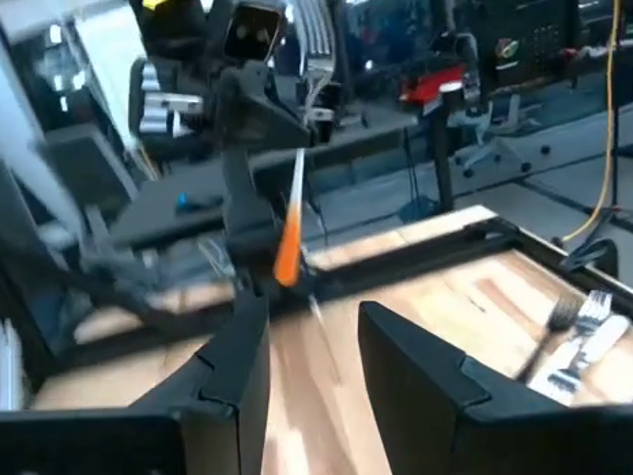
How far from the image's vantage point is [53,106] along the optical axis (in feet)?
10.515

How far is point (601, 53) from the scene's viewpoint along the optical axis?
2.182 m

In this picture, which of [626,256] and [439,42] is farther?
[439,42]

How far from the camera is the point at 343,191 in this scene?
3.787 meters

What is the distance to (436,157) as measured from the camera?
277.2 centimetres

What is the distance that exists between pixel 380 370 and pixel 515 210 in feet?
9.682

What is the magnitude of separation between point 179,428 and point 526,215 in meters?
2.912

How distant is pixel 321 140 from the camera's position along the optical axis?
0.412 meters

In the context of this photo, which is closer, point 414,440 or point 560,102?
point 414,440

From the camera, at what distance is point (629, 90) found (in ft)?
12.050

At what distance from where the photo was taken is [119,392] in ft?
1.856

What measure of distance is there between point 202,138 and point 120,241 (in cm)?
77.2

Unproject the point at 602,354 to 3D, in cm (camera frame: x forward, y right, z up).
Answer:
(44.7, 27.7, -11.4)

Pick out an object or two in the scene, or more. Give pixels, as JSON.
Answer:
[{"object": "orange-handled utensil", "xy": [286, 234]}]

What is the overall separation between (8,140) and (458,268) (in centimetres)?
332.4

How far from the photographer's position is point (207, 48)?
347mm

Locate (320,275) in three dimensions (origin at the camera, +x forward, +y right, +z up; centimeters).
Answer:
(70.4, 0.5, -6.0)

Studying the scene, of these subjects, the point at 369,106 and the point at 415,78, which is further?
the point at 415,78
